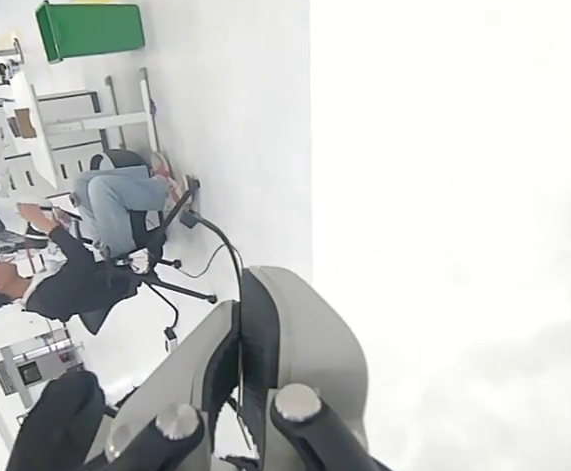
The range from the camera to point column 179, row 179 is 244.6 cm.
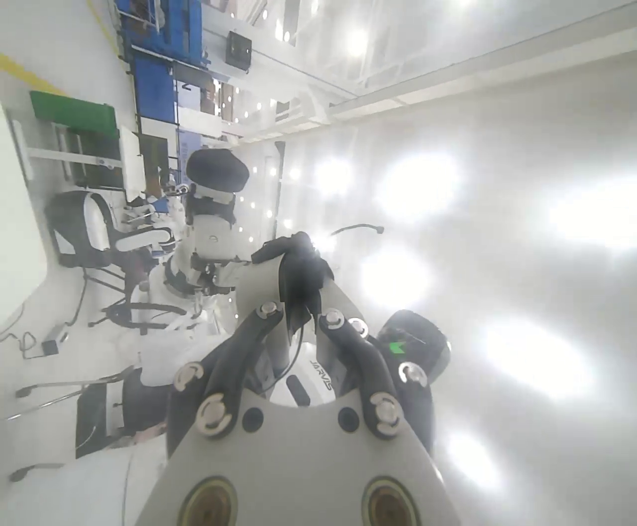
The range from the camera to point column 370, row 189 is 308.5 cm.
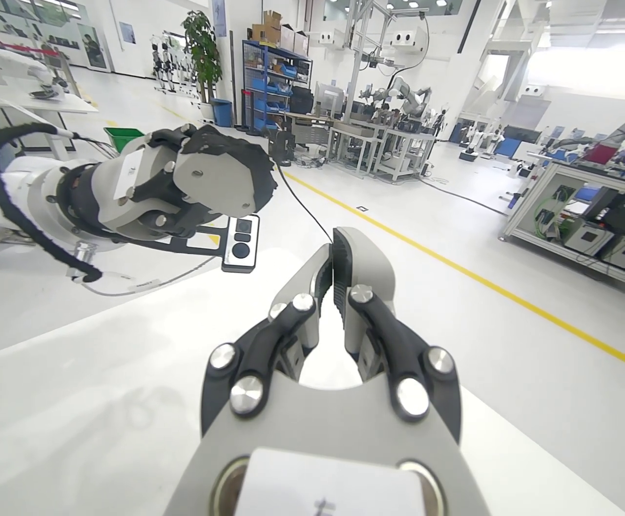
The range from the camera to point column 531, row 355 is 133.4 cm.
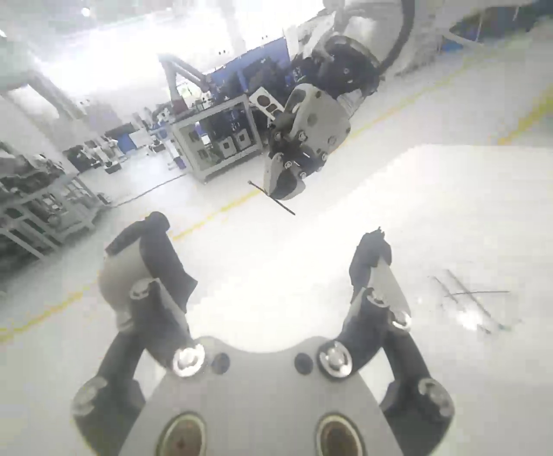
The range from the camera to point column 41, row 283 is 228.3 cm.
